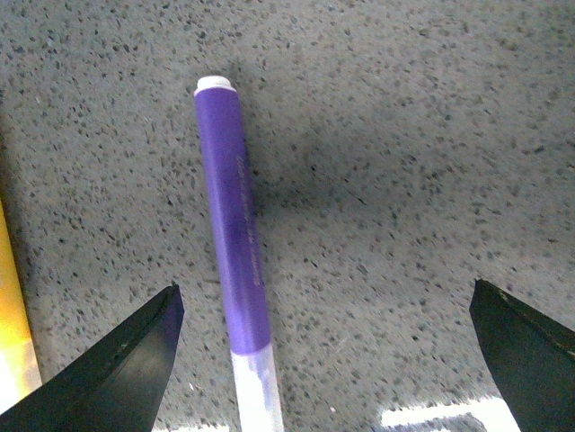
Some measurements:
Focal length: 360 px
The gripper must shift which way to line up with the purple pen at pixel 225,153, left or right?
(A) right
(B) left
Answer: (B) left
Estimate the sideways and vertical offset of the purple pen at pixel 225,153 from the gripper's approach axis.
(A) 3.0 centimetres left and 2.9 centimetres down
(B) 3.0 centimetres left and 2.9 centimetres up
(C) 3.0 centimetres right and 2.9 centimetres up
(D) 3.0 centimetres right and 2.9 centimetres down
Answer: (B) 3.0 centimetres left and 2.9 centimetres up
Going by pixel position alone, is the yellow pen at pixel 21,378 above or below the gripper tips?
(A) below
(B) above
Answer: (A) below
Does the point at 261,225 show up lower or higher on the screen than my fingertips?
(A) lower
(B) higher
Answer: (B) higher
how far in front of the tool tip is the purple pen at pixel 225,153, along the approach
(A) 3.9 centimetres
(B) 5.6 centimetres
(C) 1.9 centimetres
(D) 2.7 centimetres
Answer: (A) 3.9 centimetres
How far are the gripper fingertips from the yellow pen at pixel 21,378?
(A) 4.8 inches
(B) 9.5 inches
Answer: (A) 4.8 inches
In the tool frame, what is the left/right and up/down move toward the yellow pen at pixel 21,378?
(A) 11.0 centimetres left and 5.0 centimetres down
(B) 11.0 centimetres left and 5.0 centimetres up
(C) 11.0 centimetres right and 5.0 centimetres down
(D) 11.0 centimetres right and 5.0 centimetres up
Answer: (A) 11.0 centimetres left and 5.0 centimetres down
